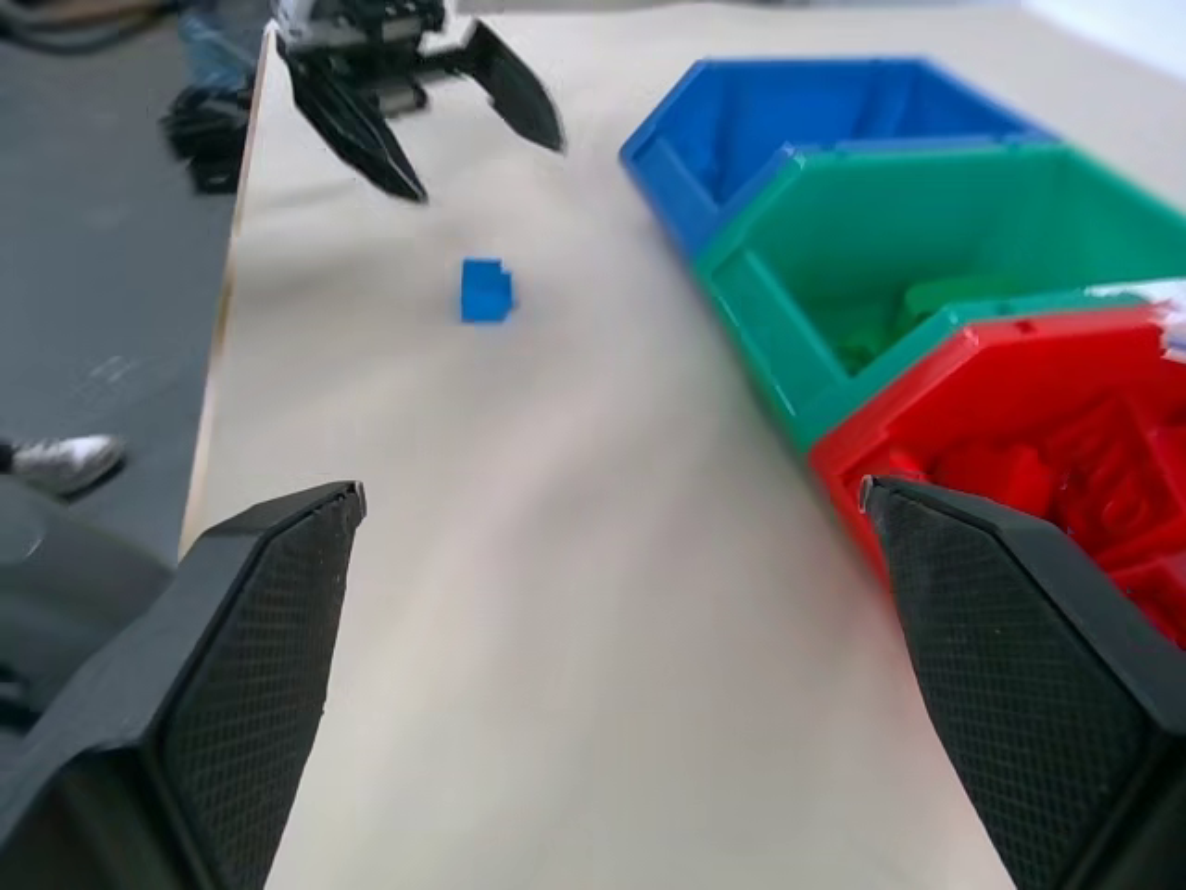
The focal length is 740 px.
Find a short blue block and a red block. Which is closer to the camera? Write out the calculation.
Short blue block: at (488, 301), depth ~ 33.4 cm
Red block: at (1051, 416), depth ~ 24.3 cm
Depths: 24.3 < 33.4
Closer to the camera: red block
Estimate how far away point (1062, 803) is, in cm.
6.3
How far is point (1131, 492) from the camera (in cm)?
23.2
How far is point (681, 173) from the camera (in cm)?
35.4
